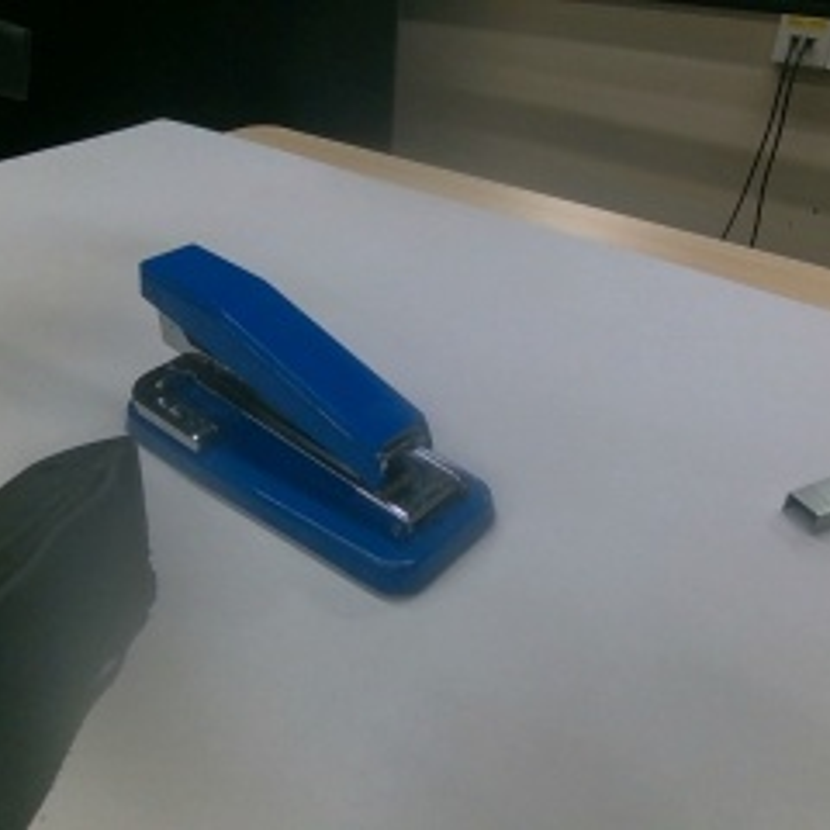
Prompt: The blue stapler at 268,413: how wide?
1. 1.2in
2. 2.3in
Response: 2

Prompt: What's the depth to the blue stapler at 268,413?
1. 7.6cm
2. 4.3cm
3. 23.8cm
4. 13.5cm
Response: 3

